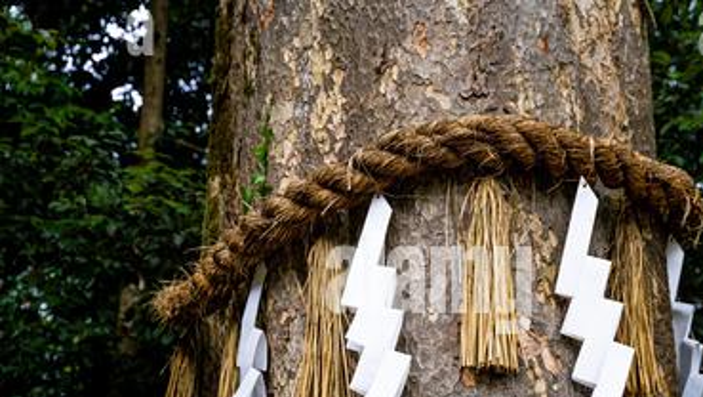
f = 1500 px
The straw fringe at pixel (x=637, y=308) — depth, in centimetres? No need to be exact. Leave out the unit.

252

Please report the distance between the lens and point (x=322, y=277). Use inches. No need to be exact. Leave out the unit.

98

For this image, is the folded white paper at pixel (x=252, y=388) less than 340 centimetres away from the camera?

yes

